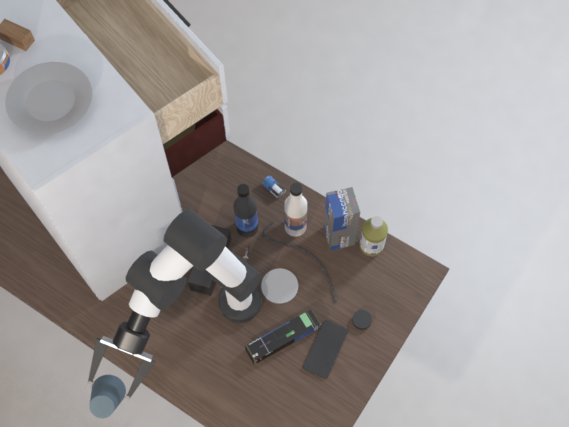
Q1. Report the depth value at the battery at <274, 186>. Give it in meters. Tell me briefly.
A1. Approximately 2.29 m.

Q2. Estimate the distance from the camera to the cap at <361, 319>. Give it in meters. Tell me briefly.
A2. Estimated at 2.14 m.

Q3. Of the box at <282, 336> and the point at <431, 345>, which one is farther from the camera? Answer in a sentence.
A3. The point at <431, 345>, it's more distant.

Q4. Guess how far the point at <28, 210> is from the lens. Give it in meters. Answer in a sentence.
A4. I'd estimate 2.30 m.

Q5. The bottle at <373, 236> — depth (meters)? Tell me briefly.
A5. Maybe 2.14 m.

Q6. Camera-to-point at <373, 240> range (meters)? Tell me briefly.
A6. Estimated at 2.14 m.

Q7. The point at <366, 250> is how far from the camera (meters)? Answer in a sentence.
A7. It's roughly 2.21 m from the lens.

